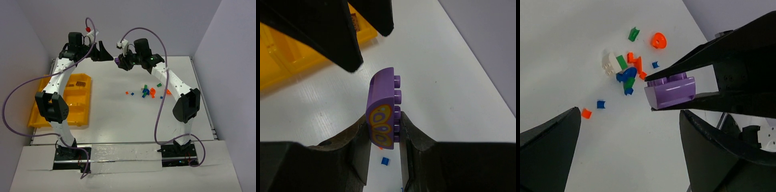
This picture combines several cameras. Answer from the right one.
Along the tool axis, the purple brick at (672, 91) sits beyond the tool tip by 2.1 cm.
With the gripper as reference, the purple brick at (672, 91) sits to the right.
